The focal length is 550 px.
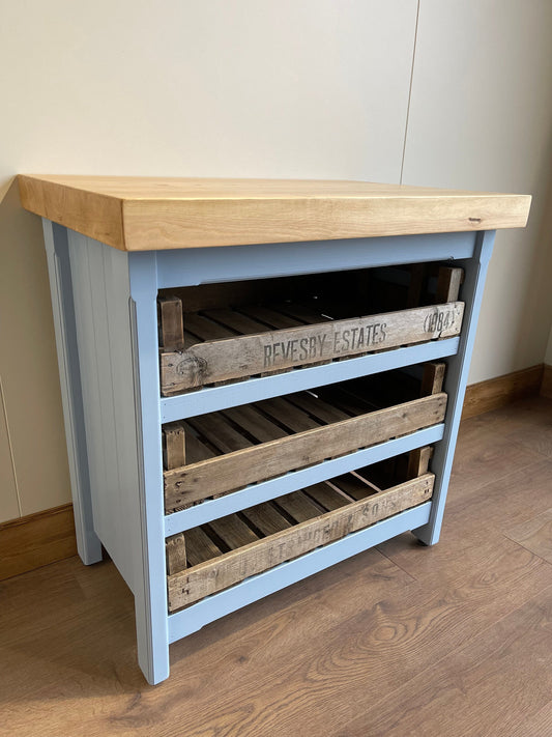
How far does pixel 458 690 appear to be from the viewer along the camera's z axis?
3.56 feet

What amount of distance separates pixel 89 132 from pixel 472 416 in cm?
183

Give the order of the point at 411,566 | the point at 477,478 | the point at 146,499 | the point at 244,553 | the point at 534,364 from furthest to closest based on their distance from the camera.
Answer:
1. the point at 534,364
2. the point at 477,478
3. the point at 411,566
4. the point at 244,553
5. the point at 146,499

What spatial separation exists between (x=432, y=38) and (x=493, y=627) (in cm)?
157

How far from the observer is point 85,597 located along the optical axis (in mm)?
1265

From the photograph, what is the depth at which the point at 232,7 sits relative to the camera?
121 centimetres

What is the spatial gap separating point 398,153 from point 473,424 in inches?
45.1

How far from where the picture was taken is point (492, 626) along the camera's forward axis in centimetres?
125

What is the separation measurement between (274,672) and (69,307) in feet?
2.78

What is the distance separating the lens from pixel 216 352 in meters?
0.91

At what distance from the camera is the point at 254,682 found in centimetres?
108

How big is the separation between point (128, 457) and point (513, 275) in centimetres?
181

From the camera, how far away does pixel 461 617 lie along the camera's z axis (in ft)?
4.15

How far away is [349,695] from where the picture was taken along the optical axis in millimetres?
1062

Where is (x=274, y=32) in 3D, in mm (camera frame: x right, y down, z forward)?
(-2, -786, 1285)

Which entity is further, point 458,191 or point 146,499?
point 458,191

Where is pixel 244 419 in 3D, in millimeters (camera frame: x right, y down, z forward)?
(-73, 119, 1285)

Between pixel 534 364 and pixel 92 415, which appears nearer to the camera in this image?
pixel 92 415

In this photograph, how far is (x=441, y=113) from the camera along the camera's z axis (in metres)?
1.69

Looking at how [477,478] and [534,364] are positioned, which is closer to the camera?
[477,478]

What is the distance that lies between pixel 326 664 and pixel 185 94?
1.25 m

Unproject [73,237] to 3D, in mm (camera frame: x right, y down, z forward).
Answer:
(-385, -248, 1041)

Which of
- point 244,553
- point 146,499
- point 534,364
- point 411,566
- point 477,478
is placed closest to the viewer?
point 146,499
